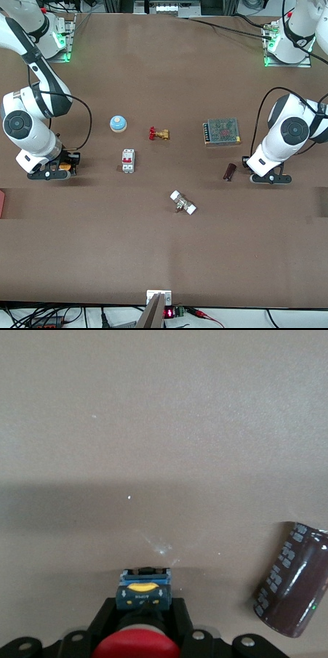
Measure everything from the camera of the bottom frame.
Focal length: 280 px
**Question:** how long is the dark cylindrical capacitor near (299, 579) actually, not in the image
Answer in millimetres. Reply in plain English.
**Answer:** The maximum extent of the dark cylindrical capacitor near (299, 579) is roughly 61 millimetres.

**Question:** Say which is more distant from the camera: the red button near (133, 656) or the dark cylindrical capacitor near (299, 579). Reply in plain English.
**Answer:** Measured from the camera, the farther of the red button near (133, 656) and the dark cylindrical capacitor near (299, 579) is the dark cylindrical capacitor.

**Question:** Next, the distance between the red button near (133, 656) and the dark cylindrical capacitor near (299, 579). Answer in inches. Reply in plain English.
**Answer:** The red button near (133, 656) and the dark cylindrical capacitor near (299, 579) sit about 4.0 inches from each other.

